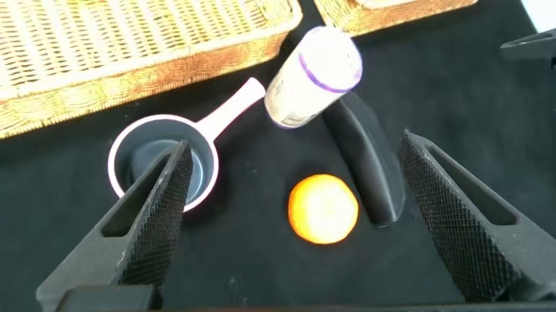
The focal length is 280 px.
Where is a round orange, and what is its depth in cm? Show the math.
Position in the image: (323, 206)
Opposite edges: (288, 209), (358, 209)
Span in the image = 358 - 288 = 70 px
Physical span ≈ 7.2 cm
Distance from the camera = focal length * physical span / span in the image = 280 * 7.2 / 70 = 28.8 cm
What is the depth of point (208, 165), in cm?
27.5
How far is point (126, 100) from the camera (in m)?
0.285
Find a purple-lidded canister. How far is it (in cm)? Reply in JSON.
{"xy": [321, 70], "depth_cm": 24.5}
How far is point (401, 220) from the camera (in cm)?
36.3
